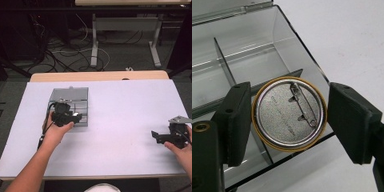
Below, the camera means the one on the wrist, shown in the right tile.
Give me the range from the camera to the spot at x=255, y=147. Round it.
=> The depth at the spot at x=255, y=147 is 6 inches.
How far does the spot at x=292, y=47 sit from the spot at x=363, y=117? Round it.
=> distance from the spot at x=363, y=117 to the spot at x=292, y=47 is roughly 4 inches
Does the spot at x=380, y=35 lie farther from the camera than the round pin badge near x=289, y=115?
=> Yes.
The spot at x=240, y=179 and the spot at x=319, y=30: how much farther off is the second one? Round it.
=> The spot at x=319, y=30 is more remote from the camera than the spot at x=240, y=179 by 3 inches.
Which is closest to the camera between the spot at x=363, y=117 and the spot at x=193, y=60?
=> Between the spot at x=363, y=117 and the spot at x=193, y=60, the lens is nearest to the spot at x=363, y=117.
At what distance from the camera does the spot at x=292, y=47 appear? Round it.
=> The spot at x=292, y=47 sits 6 inches from the camera.
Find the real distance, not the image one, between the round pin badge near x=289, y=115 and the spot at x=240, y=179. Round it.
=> The 3D distance between the round pin badge near x=289, y=115 and the spot at x=240, y=179 comes to 3 inches.
